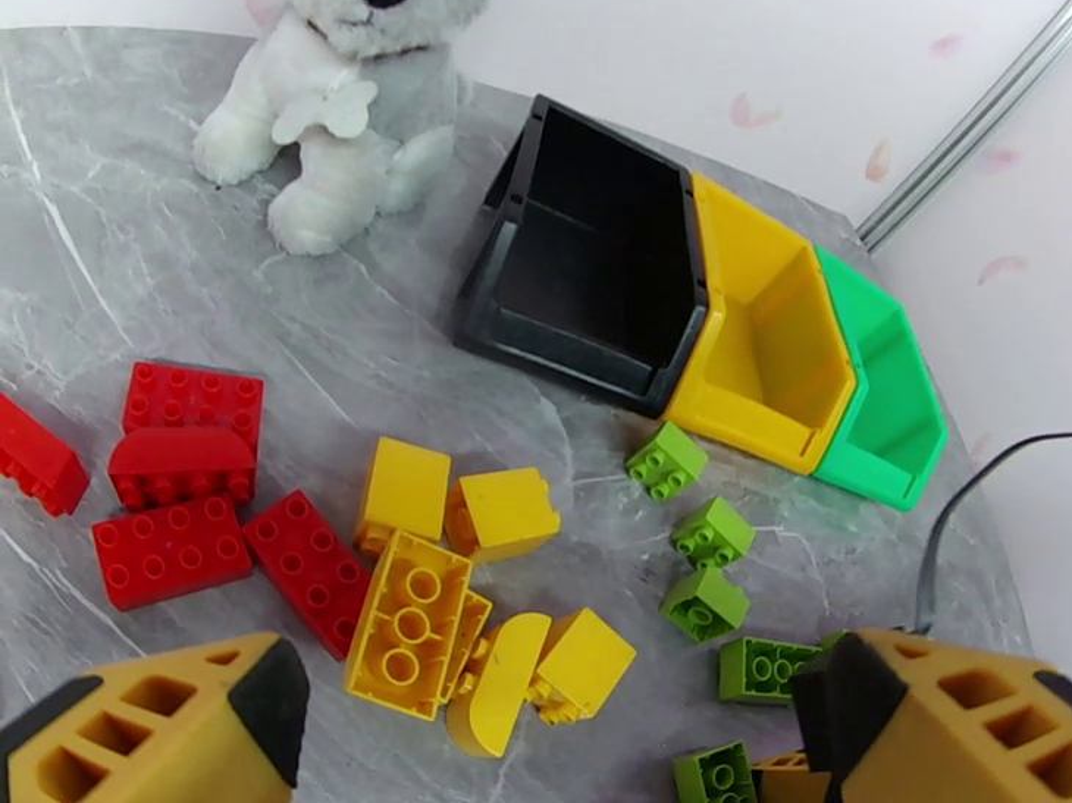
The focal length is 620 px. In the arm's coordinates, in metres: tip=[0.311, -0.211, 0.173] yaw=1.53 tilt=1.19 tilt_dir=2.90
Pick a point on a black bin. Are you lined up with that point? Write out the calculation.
Black bin: at (585, 286)
Spot straight below the gripper: (401, 717)
Gap right in the image ≈ 0.094 m
Gap up in the image ≈ 0.276 m
Image right, in the arm's axes = (cos(yaw), sin(yaw)) = (cos(1.53), sin(1.53)) = (0.041, 0.999)
Image up, in the arm's axes = (-sin(yaw), cos(yaw)) = (-0.999, 0.041)
Move = gap right × image right + gap up × image up = 0.094 × (0.041, 0.999) + 0.276 × (-0.999, 0.041) = (-0.272, 0.105) m
Goal = tip + move = (0.311, -0.211) + (-0.272, 0.105) = (0.039, -0.106) m
Distance to move = √((-0.272)² + 0.105²) = 0.292 m
Lined up (within 0.02 m)? 0.292 ≥ 0.02, so no
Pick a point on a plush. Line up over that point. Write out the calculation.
Plush: at (353, 80)
Spot straight below the gripper: (401, 717)
Gap right in the image ≈ -0.086 m
Gap up in the image ≈ 0.248 m
Image right, in the arm's axes = (cos(yaw), sin(yaw)) = (cos(1.53), sin(1.53)) = (0.041, 0.999)
Image up, in the arm's axes = (-sin(yaw), cos(yaw)) = (-0.999, 0.041)
Move = gap right × image right + gap up × image up = -0.086 × (0.041, 0.999) + 0.248 × (-0.999, 0.041) = (-0.251, -0.076) m
Goal = tip + move = (0.311, -0.211) + (-0.251, -0.076) = (0.060, -0.287) m
Distance to move = √((-0.251)² + (-0.076)²) = 0.262 m
Already lined up (within 0.02 m)? 0.262 ≥ 0.02, so no
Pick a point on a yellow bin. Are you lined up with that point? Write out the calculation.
Yellow bin: at (768, 379)
Spot straight below the gripper: (401, 717)
Gap right in the image ≈ 0.241 m
Gap up in the image ≈ 0.246 m
Image right, in the arm's axes = (cos(yaw), sin(yaw)) = (cos(1.53), sin(1.53)) = (0.041, 0.999)
Image up, in the arm's axes = (-sin(yaw), cos(yaw)) = (-0.999, 0.041)
Move = gap right × image right + gap up × image up = 0.241 × (0.041, 0.999) + 0.246 × (-0.999, 0.041) = (-0.236, 0.251) m
Goal = tip + move = (0.311, -0.211) + (-0.236, 0.251) = (0.075, 0.040) m
Distance to move = √((-0.236)² + 0.251²) = 0.345 m
Lined up (within 0.02 m)? 0.345 ≥ 0.02, so no
